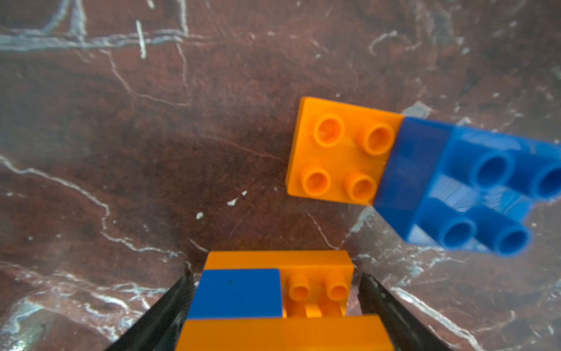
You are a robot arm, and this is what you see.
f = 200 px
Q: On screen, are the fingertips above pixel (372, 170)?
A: no
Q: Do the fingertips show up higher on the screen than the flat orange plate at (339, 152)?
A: no
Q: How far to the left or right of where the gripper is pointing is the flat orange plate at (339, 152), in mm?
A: right 20 mm
